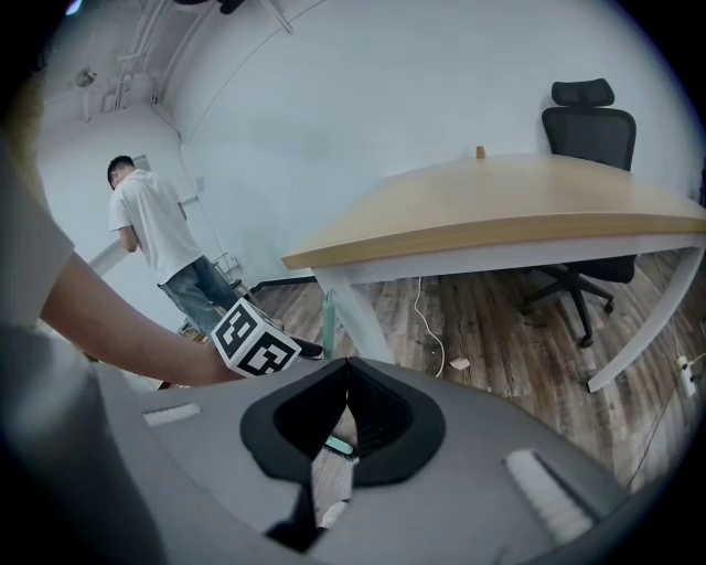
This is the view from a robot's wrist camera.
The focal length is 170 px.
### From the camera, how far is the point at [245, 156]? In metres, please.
1.115 m

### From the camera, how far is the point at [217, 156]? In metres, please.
1.171 m

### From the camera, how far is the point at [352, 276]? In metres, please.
0.236 m

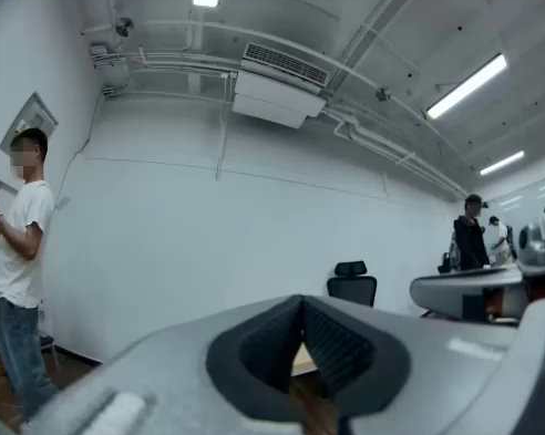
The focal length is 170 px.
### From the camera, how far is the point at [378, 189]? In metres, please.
2.380 m

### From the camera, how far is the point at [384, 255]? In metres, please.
2.066 m

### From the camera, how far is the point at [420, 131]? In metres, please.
2.483 m

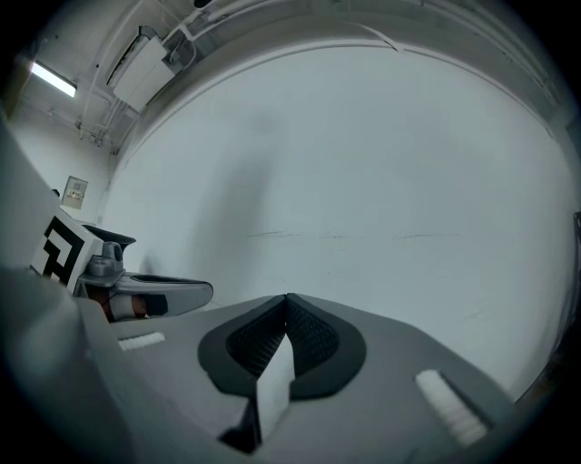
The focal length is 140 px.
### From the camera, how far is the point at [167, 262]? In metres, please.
0.387 m

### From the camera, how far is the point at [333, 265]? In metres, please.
0.249 m

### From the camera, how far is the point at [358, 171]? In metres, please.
0.251 m

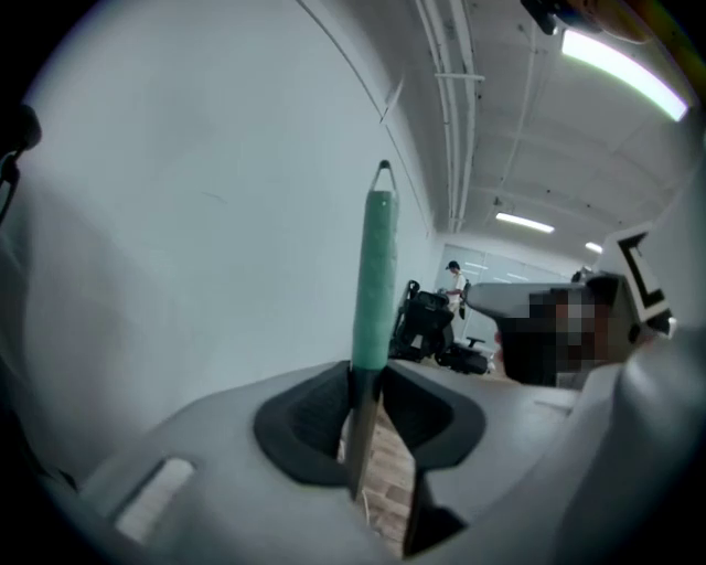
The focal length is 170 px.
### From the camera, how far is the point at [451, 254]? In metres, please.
3.775 m

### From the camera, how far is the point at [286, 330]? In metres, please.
0.758 m

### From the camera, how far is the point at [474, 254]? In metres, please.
3.492 m

